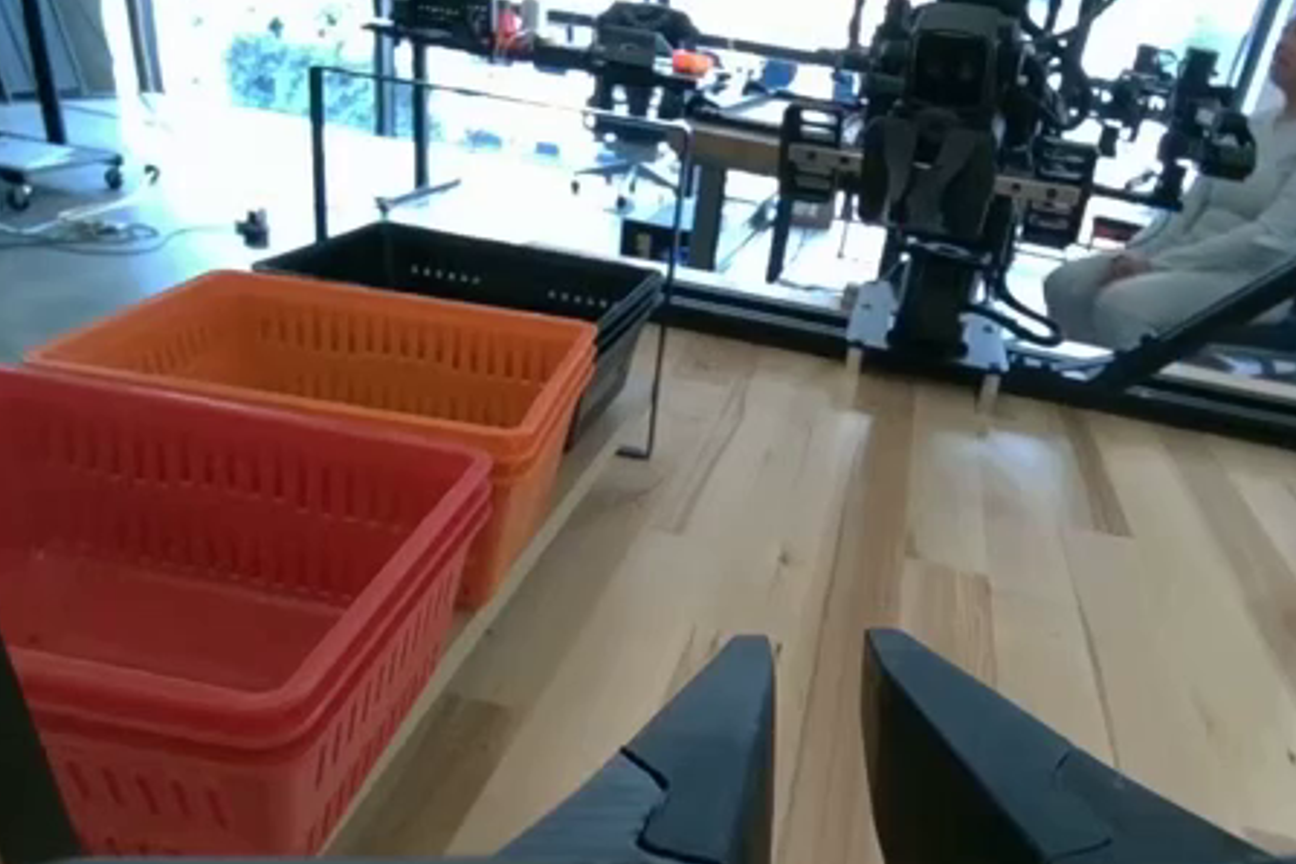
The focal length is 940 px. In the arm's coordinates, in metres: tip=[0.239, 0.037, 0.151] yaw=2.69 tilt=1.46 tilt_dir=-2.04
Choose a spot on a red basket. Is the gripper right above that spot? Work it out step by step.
Red basket: pixel (218, 543)
Spot straight below the gripper: below the picture
Offset right in the picture ≈ -0.155 m
Offset up in the picture ≈ 0.162 m
Picture right, in the arm's axes = (cos(yaw), sin(yaw)) = (cos(2.69), sin(2.69)) = (-0.900, 0.436)
Picture up, in the arm's axes = (-sin(yaw), cos(yaw)) = (-0.436, -0.900)
Move = offset right × picture right + offset up × picture up = -0.155 × (-0.900, 0.436) + 0.162 × (-0.436, -0.900) = (0.069, -0.213) m
New position = tip + move = (0.239, 0.037) + (0.069, -0.213) = (0.308, -0.176) m
Length of the move = √(0.069² + (-0.213)²) = 0.224 m
Lined up (within 0.02 m)? 0.224 ≥ 0.02, so no
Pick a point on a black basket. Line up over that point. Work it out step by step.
Black basket: pixel (392, 256)
Spot straight below the gripper: below the picture
Offset right in the picture ≈ -0.176 m
Offset up in the picture ≈ 0.395 m
Picture right, in the arm's axes = (cos(yaw), sin(yaw)) = (cos(2.69), sin(2.69)) = (-0.900, 0.436)
Picture up, in the arm's axes = (-sin(yaw), cos(yaw)) = (-0.436, -0.900)
Move = offset right × picture right + offset up × picture up = -0.176 × (-0.900, 0.436) + 0.395 × (-0.436, -0.900) = (-0.014, -0.432) m
New position = tip + move = (0.239, 0.037) + (-0.014, -0.432) = (0.225, -0.395) m
Length of the move = √((-0.014)² + (-0.432)²) = 0.432 m
Lined up before the move (within 0.02 m)? 0.432 ≥ 0.02, so no
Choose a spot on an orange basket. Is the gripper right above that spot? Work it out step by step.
Orange basket: pixel (465, 372)
Spot straight below the gripper: below the picture
Offset right in the picture ≈ -0.105 m
Offset up in the picture ≈ 0.266 m
Picture right, in the arm's axes = (cos(yaw), sin(yaw)) = (cos(2.69), sin(2.69)) = (-0.900, 0.436)
Picture up, in the arm's axes = (-sin(yaw), cos(yaw)) = (-0.436, -0.900)
Move = offset right × picture right + offset up × picture up = -0.105 × (-0.900, 0.436) + 0.266 × (-0.436, -0.900) = (-0.021, -0.285) m
New position = tip + move = (0.239, 0.037) + (-0.021, -0.285) = (0.218, -0.248) m
Length of the move = √((-0.021)² + (-0.285)²) = 0.286 m
Lined up (within 0.02 m)? 0.286 ≥ 0.02, so no
